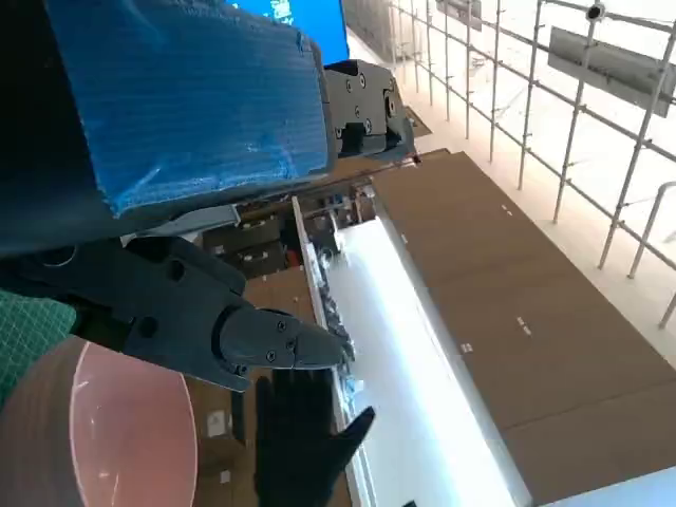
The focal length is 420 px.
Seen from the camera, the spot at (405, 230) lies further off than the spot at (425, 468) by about 2.3 feet.
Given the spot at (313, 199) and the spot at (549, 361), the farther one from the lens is the spot at (313, 199).
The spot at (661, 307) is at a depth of 8.1 feet.
